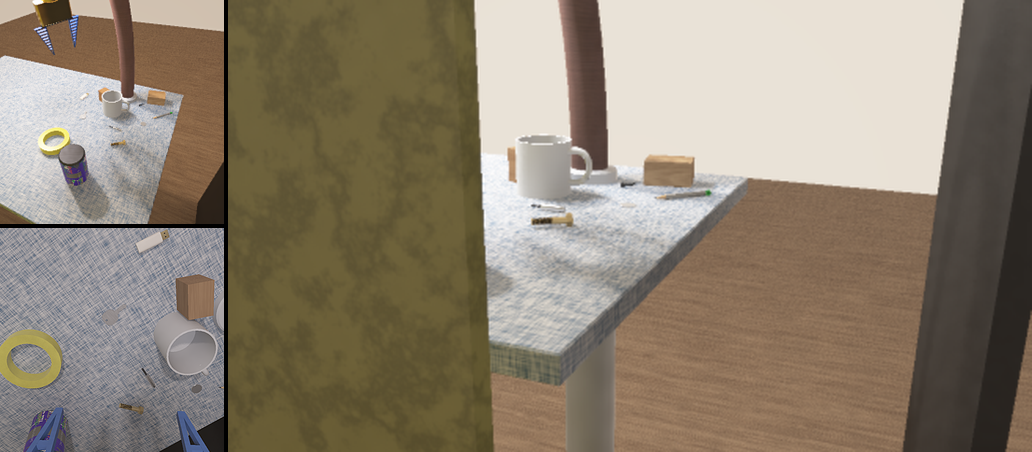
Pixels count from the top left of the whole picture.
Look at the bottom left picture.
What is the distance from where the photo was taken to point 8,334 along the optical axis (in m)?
0.406

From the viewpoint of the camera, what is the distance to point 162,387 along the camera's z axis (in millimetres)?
484

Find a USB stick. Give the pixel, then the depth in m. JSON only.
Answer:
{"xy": [151, 241], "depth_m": 0.352}

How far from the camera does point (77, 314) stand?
402 millimetres

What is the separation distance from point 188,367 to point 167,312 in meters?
0.104

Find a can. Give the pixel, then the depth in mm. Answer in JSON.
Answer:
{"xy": [37, 427], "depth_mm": 440}

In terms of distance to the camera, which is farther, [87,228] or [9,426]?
[9,426]

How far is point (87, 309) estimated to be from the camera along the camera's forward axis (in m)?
0.399

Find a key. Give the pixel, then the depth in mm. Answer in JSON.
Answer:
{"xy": [112, 315], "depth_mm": 404}

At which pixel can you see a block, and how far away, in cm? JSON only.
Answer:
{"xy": [195, 296], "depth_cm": 34.8}

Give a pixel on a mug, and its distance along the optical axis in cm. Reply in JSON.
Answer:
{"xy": [187, 346], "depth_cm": 44.1}

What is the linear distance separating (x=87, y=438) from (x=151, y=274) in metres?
0.385

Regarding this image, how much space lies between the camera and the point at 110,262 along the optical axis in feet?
1.214

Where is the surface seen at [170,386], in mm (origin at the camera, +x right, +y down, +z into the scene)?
(124, 98, 485)

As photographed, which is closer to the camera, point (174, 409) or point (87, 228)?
point (87, 228)

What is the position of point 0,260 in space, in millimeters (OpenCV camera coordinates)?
(-171, -122, 355)

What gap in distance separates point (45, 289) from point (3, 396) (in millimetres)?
239

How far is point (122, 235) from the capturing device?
1.164 feet

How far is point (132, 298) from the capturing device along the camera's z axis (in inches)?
15.66

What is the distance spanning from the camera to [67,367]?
1.458ft

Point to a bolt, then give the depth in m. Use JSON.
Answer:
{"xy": [132, 408], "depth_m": 0.486}

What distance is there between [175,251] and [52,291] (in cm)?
21.2
